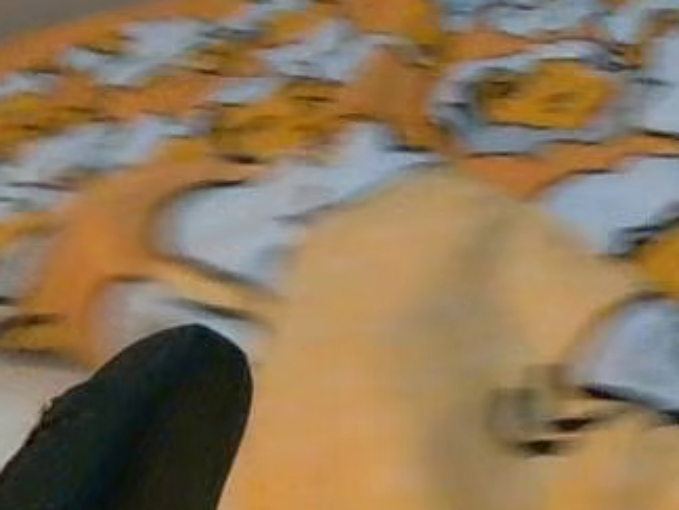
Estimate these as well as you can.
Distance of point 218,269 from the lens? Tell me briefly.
Approximately 39.3 centimeters.
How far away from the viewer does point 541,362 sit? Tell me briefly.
The camera is 29.4 centimeters from point 541,362.
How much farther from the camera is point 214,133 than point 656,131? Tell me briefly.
Depth difference is 19.0 centimeters.
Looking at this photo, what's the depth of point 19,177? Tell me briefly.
About 73.1 centimeters from the camera.
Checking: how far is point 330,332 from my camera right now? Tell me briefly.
Approximately 31.4 centimeters.
